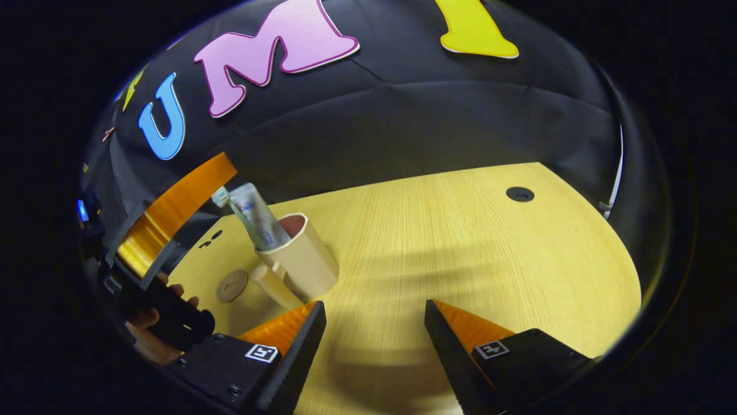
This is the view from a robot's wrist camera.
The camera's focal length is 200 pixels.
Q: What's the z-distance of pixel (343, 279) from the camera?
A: The depth is 24 cm.
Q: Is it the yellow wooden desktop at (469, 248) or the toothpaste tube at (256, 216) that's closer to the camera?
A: Pretty sure it's the toothpaste tube.
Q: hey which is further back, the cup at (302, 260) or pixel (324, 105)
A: pixel (324, 105)
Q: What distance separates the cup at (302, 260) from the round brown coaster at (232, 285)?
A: Somewhere around 24 cm.
